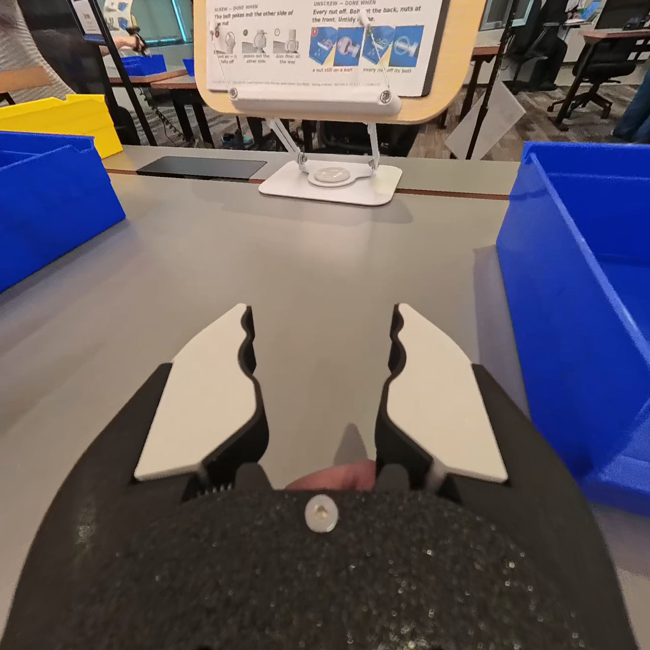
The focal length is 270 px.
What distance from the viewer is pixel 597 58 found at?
9.712ft

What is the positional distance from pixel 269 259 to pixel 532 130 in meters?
4.217

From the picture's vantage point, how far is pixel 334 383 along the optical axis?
8.29 inches

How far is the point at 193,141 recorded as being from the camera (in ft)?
8.648

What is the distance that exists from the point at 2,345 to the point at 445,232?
1.585 ft

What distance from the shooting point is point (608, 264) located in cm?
29.1

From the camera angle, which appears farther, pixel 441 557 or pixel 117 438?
pixel 117 438

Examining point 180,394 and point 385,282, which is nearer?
point 180,394

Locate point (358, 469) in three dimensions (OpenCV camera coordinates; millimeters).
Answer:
(20, 89, 168)

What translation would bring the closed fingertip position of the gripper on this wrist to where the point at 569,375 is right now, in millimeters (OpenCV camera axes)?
(130, 36, 1)

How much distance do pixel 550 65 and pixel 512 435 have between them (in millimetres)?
6677

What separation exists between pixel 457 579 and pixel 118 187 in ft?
2.220

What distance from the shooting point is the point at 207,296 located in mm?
286

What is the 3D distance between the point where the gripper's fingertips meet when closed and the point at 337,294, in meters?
0.140

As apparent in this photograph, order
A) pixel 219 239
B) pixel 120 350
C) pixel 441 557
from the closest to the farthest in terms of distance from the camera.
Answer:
pixel 441 557, pixel 120 350, pixel 219 239

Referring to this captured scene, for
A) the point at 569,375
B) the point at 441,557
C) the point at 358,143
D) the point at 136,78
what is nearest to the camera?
the point at 441,557

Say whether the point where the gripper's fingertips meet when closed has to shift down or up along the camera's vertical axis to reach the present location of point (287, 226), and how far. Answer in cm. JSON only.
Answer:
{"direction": "up", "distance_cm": 12.9}

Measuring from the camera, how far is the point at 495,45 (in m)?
1.496

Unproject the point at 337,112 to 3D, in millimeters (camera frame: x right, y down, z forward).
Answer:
(14, -252, 323)

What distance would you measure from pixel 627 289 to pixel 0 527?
20.20 inches

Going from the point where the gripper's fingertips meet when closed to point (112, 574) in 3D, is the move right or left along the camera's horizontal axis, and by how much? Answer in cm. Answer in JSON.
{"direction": "left", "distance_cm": 3.2}

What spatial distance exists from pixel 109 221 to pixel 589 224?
0.599 metres

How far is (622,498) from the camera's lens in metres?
0.121

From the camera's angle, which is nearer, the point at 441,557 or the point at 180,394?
the point at 441,557

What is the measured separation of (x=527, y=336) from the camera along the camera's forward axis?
205 mm

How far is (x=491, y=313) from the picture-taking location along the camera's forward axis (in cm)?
25.4

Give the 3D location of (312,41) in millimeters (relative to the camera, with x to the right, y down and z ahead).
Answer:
(-15, -328, 315)
